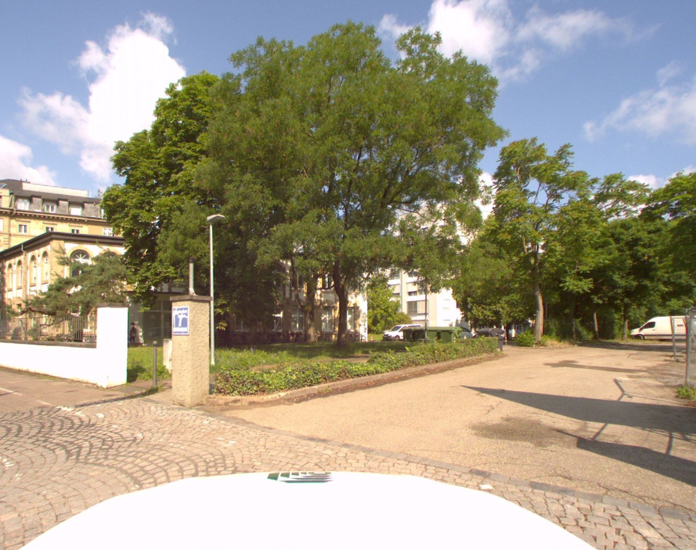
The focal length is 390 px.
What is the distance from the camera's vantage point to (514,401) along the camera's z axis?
7945 millimetres

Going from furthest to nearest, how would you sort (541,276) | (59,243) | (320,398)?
(541,276) → (59,243) → (320,398)

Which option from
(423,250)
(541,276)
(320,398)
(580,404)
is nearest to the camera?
(320,398)

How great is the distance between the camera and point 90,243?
85.5 feet

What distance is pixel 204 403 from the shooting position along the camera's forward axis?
6575 mm

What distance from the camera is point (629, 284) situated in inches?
1377

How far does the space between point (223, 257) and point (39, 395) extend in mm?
10639

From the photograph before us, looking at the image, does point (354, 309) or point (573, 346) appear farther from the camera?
point (354, 309)

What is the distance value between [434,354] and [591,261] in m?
20.6

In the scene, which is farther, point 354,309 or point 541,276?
point 354,309

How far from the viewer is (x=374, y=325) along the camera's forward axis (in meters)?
53.0

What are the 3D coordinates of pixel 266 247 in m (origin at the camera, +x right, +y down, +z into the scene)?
(-2.83, -0.89, 13.10)

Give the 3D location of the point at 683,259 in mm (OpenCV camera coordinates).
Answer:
(18810, -664, 25536)

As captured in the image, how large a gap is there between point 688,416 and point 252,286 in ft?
52.1

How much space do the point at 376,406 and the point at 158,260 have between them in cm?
1941

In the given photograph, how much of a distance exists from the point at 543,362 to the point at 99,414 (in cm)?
1737

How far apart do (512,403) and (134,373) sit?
27.3 ft

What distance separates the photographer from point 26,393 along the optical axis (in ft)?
23.1

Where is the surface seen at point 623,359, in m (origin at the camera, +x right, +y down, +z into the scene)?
(12.95, 4.14, 20.42)

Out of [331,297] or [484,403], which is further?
[331,297]

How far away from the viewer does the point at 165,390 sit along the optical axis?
7678 mm

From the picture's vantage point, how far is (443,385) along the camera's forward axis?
9661 millimetres

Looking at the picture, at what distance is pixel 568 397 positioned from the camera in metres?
8.70
